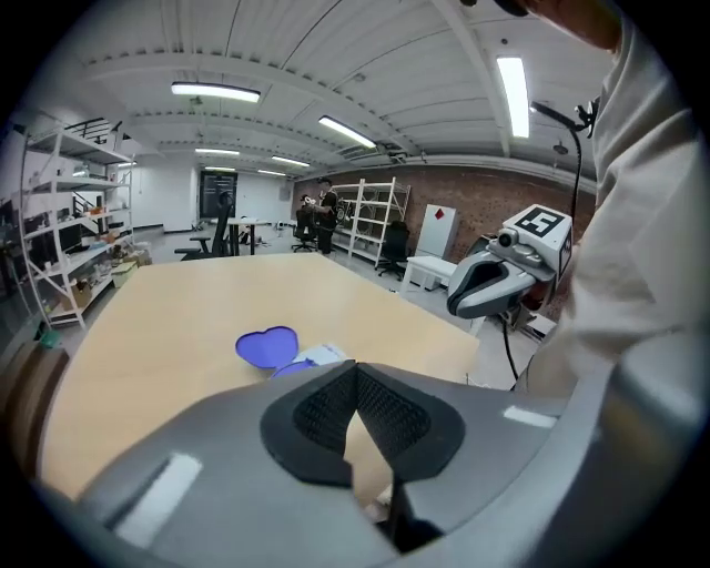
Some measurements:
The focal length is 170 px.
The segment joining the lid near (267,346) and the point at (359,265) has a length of 3.71 m.
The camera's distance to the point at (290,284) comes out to 0.62 m.
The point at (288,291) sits 0.57 m from the camera.
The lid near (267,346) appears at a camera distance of 0.26 m.
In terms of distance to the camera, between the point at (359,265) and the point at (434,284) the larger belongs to the point at (359,265).
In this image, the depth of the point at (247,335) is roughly 0.26 m.
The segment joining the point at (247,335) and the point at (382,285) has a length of 2.85 m.
